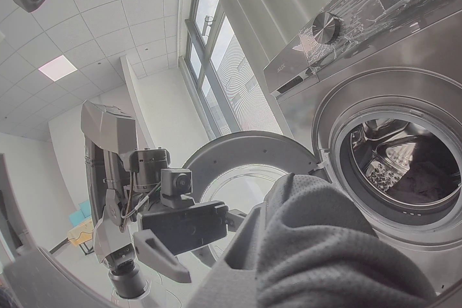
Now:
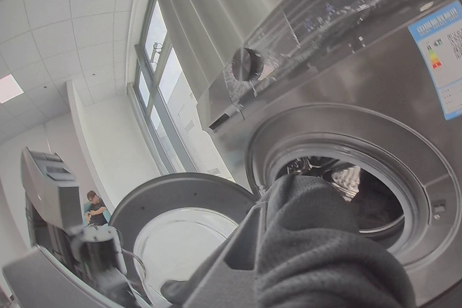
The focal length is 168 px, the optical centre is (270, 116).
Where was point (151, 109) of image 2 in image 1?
[203, 80]
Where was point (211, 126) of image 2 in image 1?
[279, 89]
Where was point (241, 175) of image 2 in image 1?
[306, 137]
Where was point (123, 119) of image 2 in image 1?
[176, 89]
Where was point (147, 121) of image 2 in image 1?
[199, 91]
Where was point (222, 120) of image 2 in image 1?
[294, 82]
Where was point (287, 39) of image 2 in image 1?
[373, 6]
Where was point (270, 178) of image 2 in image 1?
[336, 141]
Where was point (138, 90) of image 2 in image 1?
[190, 62]
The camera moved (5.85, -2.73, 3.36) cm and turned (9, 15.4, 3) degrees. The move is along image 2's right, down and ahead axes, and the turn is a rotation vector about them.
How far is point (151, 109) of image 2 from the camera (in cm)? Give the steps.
In image 1: (203, 80)
Lens distortion: too large to triangulate
Depth: about 289.3 cm
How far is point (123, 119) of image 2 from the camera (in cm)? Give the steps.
In image 1: (176, 89)
Lens distortion: too large to triangulate
Depth: about 285.8 cm
